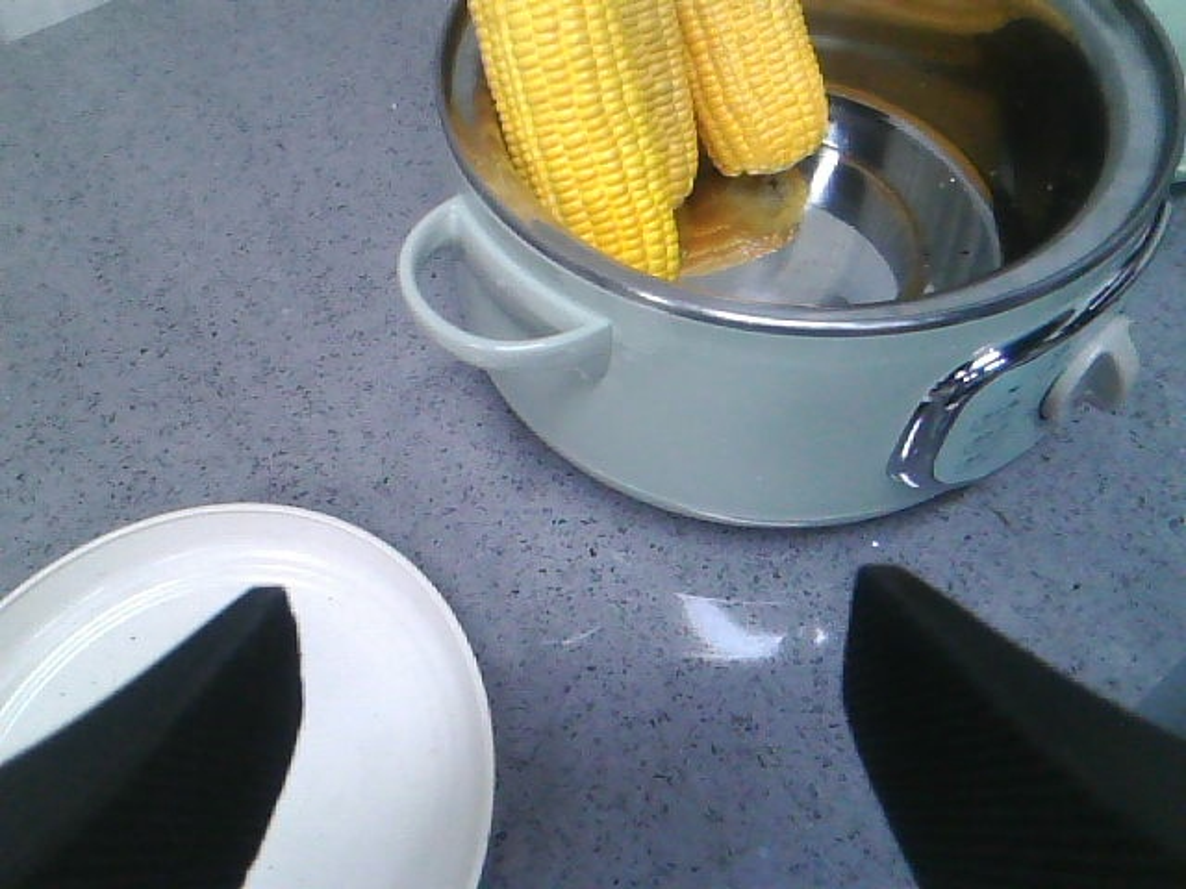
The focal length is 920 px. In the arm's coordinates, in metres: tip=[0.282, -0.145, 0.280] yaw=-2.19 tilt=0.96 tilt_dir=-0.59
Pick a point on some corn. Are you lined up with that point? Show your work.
Corn: pixel (760, 97)
Going straight down, the gripper lands at: (582, 854)
Offset right in the image ≈ 0.069 m
Offset up in the image ≈ 0.247 m
Image right, in the arm's axes = (cos(yaw), sin(yaw)) = (cos(-2.19), sin(-2.19)) = (-0.580, -0.814)
Image up, in the arm's axes = (-sin(yaw), cos(yaw)) = (0.814, -0.580)
Move = offset right × image right + offset up × image up = 0.069 × (-0.580, -0.814) + 0.247 × (0.814, -0.580) = (0.161, -0.199) m
Target = tip + move = (0.282, -0.145) + (0.161, -0.199) = (0.443, -0.344) m
Distance to move = √(0.161² + (-0.199)²) = 0.256 m
Lined up (within 0.02 m)? 0.256 ≥ 0.02, so no
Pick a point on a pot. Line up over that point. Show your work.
Pot: pixel (849, 375)
Going straight down, the gripper lands at: (582, 854)
Offset right in the image ≈ 0.075 m
Offset up in the image ≈ 0.105 m
Image right, in the arm's axes = (cos(yaw), sin(yaw)) = (cos(-2.19), sin(-2.19)) = (-0.580, -0.814)
Image up, in the arm's axes = (-sin(yaw), cos(yaw)) = (0.814, -0.580)
Move = offset right × image right + offset up × image up = 0.075 × (-0.580, -0.814) + 0.105 × (0.814, -0.580) = (0.042, -0.122) m
Target = tip + move = (0.282, -0.145) + (0.042, -0.122) = (0.324, -0.267) m
Distance to move = √(0.042² + (-0.122)²) = 0.129 m
Lined up before the move (within 0.02 m)? 0.129 ≥ 0.02, so no
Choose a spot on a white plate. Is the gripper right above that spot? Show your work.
White plate: pixel (384, 804)
Going straight down, the gripper lands at: (582, 854)
Offset right in the image ≈ -0.064 m
Offset up in the image ≈ 0.014 m
Image right, in the arm's axes = (cos(yaw), sin(yaw)) = (cos(-2.19), sin(-2.19)) = (-0.580, -0.814)
Image up, in the arm's axes = (-sin(yaw), cos(yaw)) = (0.814, -0.580)
Move = offset right × image right + offset up × image up = -0.064 × (-0.580, -0.814) + 0.014 × (0.814, -0.580) = (0.049, 0.044) m
Target = tip + move = (0.282, -0.145) + (0.049, 0.044) = (0.331, -0.101) m
Distance to move = √(0.049² + 0.044²) = 0.066 m
Lined up (within 0.02 m)? 0.066 ≥ 0.02, so no
